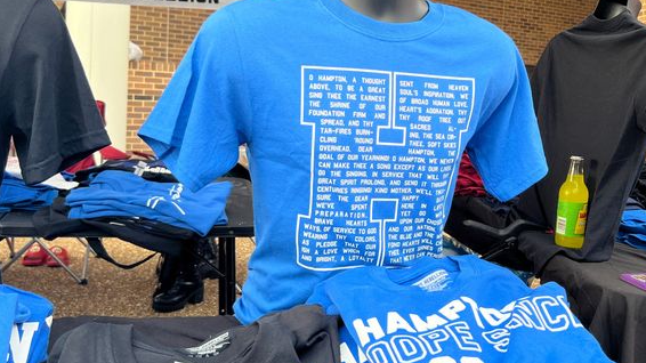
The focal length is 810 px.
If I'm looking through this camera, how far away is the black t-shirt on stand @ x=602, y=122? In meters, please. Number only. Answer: 1.9
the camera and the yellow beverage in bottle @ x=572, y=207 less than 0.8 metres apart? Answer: Nope.
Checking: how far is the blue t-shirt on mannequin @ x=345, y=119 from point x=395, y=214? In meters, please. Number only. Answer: 0.2
